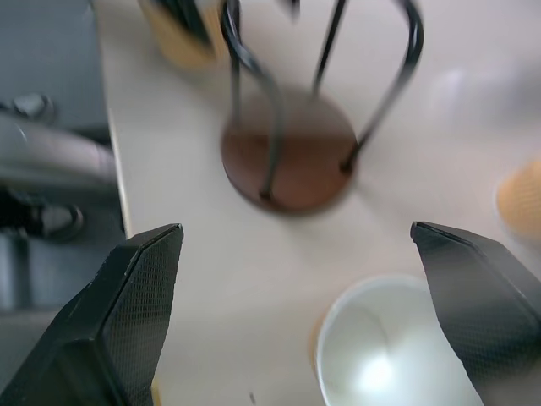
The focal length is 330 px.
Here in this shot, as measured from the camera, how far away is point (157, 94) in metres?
0.27

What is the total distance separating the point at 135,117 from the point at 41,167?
178 millimetres

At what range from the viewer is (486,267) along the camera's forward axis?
0.226 ft

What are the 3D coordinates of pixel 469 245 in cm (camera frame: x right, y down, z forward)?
(4.6, 0.9, 7.6)

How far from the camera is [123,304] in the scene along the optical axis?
0.06m

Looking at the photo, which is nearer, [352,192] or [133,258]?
[133,258]

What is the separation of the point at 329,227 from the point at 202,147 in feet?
0.36

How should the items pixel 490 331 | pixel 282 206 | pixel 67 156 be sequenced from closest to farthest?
pixel 490 331 → pixel 282 206 → pixel 67 156

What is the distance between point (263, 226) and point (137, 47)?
184 millimetres

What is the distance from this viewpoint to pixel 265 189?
24.0cm

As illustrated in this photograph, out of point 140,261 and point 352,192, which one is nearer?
point 140,261

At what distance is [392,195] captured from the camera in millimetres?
251

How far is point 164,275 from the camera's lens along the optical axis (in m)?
0.09

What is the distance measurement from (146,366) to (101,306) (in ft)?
0.07

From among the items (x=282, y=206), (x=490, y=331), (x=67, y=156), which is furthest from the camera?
(x=67, y=156)

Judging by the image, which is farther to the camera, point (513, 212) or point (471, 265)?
point (513, 212)

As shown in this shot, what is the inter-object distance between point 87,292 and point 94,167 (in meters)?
0.41

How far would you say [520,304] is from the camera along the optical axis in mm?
60

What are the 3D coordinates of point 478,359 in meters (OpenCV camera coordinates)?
(0.044, 0.033, 0.071)

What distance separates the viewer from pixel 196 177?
246 mm

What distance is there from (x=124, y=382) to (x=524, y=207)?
0.28m

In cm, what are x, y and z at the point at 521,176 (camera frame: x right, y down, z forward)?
(18.5, -2.0, 24.3)

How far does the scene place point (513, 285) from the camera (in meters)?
0.06
